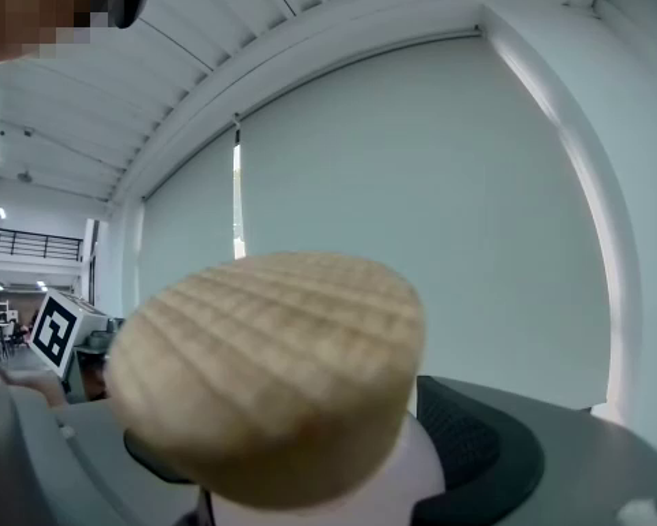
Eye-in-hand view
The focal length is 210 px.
### Please determine how far apart the spot at pixel (295,217) and the spot at pixel (213,234) are. Answer in feet.
2.2 feet

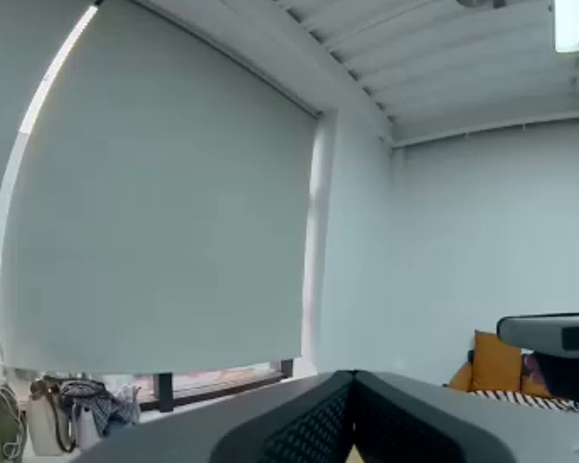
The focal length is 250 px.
### Please determine how far apart the spot at pixel (231,71) and the spot at pixel (132,383) are. Answer in feet.
6.5 feet

